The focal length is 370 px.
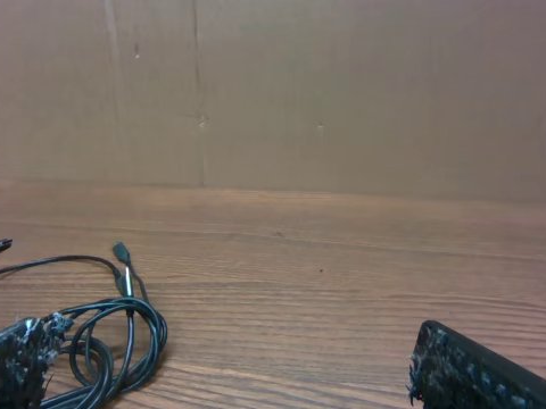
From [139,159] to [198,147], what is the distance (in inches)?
4.46

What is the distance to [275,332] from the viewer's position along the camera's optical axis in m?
0.340

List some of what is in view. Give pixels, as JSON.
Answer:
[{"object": "cables", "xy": [122, 307]}]

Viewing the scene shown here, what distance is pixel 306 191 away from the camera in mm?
627

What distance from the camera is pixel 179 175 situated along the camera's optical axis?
2.097 ft

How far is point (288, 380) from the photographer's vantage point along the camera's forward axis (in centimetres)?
29.4

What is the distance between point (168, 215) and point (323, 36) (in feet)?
1.125

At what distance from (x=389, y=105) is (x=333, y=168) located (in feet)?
0.411

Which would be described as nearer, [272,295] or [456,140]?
[272,295]

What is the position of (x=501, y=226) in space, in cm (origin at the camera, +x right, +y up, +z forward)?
(30.5, -3.0, 52.5)

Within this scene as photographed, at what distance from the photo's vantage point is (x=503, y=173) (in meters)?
0.590

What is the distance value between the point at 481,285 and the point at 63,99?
0.666 metres

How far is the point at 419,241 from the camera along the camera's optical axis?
0.488m

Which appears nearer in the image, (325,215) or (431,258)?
(431,258)

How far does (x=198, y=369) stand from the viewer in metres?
0.299

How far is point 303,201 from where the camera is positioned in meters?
0.590

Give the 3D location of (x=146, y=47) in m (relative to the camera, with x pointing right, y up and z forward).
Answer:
(-0.198, 0.246, 0.556)

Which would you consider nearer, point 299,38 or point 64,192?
point 299,38
